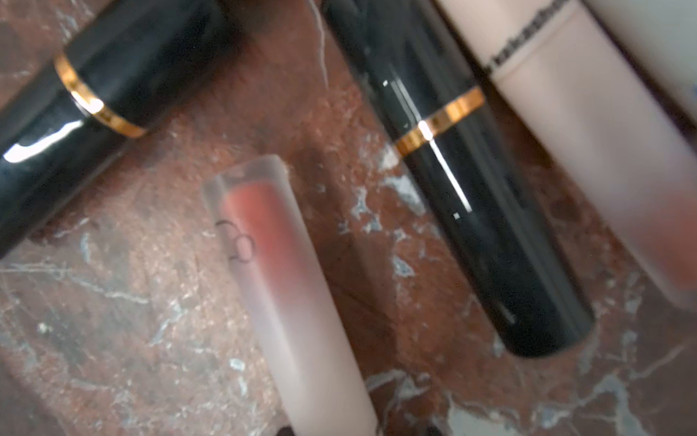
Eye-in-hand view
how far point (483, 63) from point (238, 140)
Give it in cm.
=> About 5.7 centimeters.
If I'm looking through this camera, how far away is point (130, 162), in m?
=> About 0.093 meters.
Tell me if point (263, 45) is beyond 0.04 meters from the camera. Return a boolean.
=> True
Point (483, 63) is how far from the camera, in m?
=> About 0.071 meters.
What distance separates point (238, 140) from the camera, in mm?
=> About 90 millimeters.
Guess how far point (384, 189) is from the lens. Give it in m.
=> About 0.088 meters.
